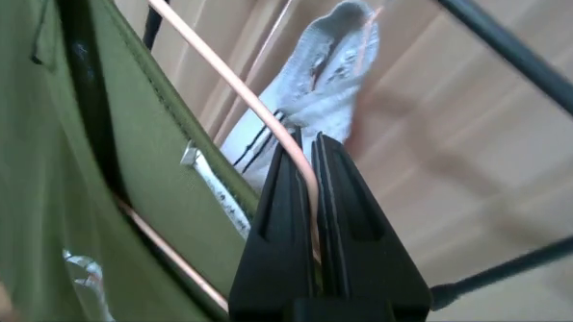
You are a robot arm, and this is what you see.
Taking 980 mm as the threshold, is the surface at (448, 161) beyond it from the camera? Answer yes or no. No
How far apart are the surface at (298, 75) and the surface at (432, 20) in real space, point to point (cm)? 24.6
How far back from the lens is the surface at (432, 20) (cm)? 51.4
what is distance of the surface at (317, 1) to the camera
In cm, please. 59.2
